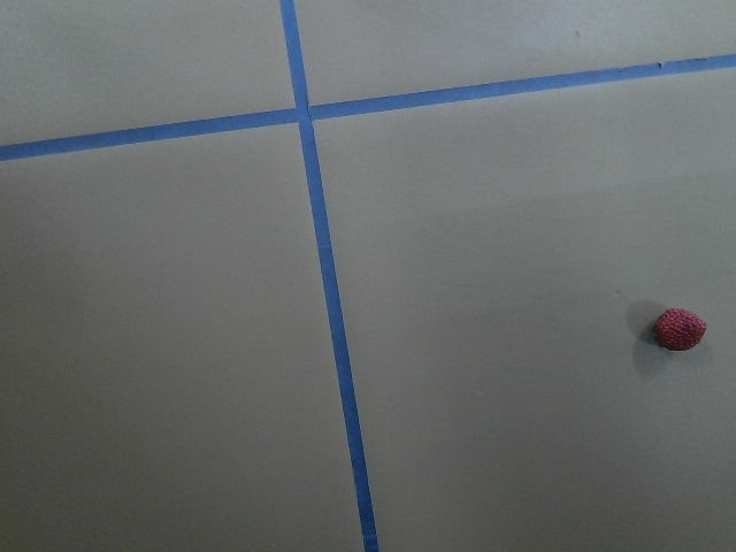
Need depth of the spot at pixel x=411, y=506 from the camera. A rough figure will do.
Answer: roughly 38 centimeters
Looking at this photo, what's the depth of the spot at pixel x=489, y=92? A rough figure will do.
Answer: roughly 39 centimeters
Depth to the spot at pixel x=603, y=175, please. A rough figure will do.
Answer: roughly 39 centimeters
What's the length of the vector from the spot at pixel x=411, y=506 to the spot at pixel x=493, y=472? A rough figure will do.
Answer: roughly 6 centimeters
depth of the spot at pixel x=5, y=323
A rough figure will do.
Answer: roughly 36 centimeters
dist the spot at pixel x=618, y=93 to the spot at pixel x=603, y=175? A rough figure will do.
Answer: roughly 6 centimeters
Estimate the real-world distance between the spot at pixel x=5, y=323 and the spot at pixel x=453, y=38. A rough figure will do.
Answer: roughly 37 centimeters
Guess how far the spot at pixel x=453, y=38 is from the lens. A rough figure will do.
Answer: roughly 39 centimeters
